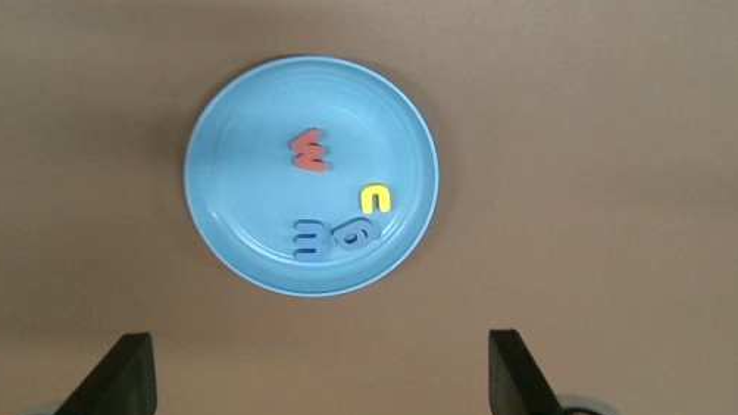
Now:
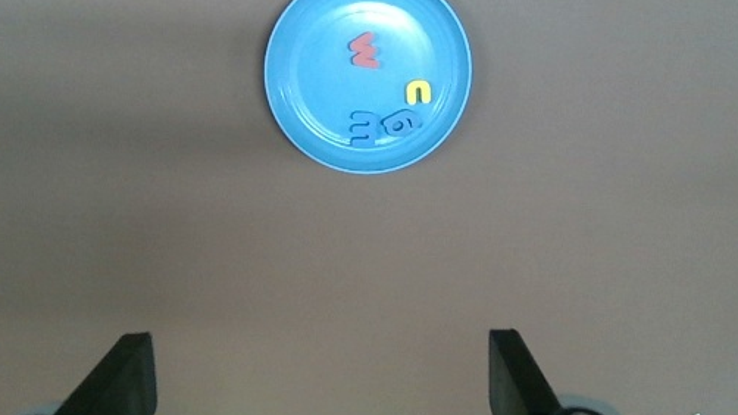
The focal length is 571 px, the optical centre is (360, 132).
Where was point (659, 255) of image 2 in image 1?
[664, 379]
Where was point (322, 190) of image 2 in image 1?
[262, 310]
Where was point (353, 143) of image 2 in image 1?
[298, 257]
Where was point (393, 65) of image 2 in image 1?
[345, 167]
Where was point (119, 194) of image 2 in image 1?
[18, 316]
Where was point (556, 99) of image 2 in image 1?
[542, 204]
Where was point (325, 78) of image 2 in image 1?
[262, 183]
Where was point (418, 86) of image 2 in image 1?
[375, 192]
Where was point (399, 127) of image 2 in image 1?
[352, 239]
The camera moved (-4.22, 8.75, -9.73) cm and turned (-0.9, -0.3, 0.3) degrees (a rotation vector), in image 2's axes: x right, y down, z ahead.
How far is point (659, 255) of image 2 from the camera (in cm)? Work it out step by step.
In image 1: (664, 379)
Lens distortion: small
Corrected for the turn = (664, 379) rotated by (0.9, 0.3, -0.3) degrees = (667, 368)
Shift in y = 368 - 255 = 113 px
Pixels from centre = 368 - 132 = 236 px
Depth = (focal length × move down - pixels from centre × move ahead) / shift = (571 × 8.75 - 236 × (-9.73)) / 113 = (4996.25 - (-2296.28)) / 113 = 7292.53 / 113 = 64.5 cm
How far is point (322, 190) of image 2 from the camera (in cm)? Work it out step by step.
In image 1: (262, 310)
Lens distortion: small
Corrected for the turn = (262, 310) rotated by (0.9, 0.3, -0.3) degrees = (266, 301)
Shift in y = 301 - 190 = 111 px
Pixels from centre = 301 - 132 = 169 px
Depth = (focal length × move down - pixels from centre × move ahead) / shift = (571 × 8.75 - 169 × (-9.73)) / 111 = (4996.25 - (-1644.37)) / 111 = 6640.62 / 111 = 59.8 cm
